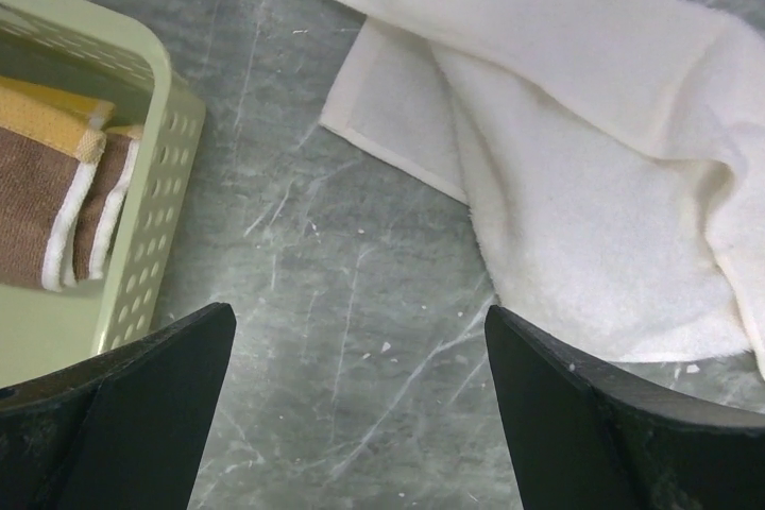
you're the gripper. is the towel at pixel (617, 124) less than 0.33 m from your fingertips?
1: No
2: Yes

2

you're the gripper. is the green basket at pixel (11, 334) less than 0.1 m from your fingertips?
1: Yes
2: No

2

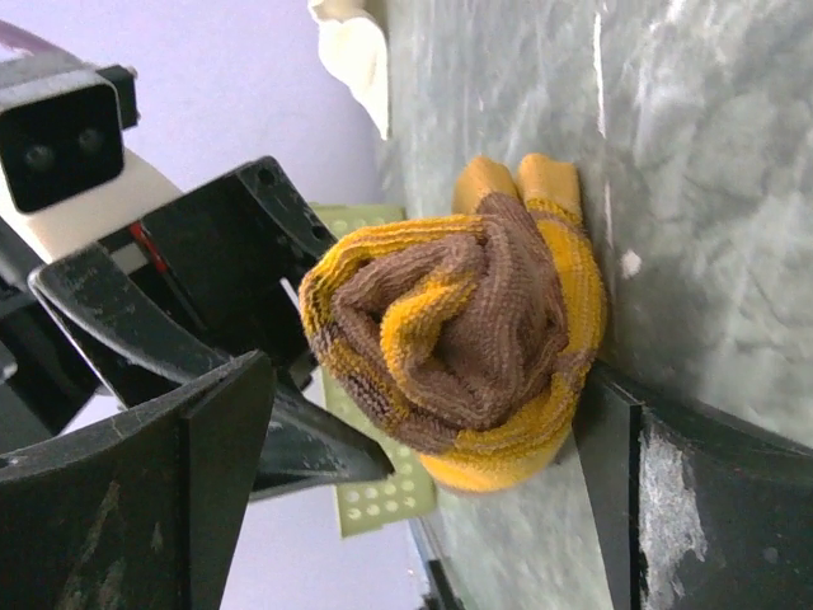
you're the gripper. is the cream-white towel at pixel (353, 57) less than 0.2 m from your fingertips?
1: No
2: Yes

1

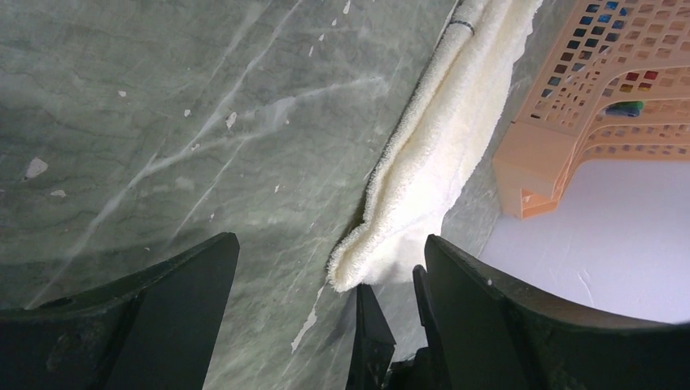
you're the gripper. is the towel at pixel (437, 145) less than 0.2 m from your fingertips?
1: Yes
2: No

1

